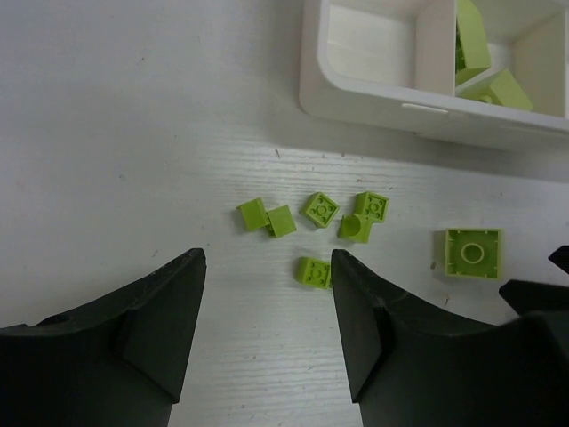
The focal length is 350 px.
If the arm reached for the image centre instead of the lime-green lego brick seen at (473, 255), which way would it need to shift to reach the lime-green lego brick seen at (473, 255), left or right?
right
With x counting up from the image's left edge, would assigning the lime-green lego brick seen at (473, 255)'s x to the green brick seen at (313, 273) by mistake give an x that is too large or too small?
too large
Would the white three-compartment tray seen at (378, 66) have to move rightward in the picture to reach its centre?
no
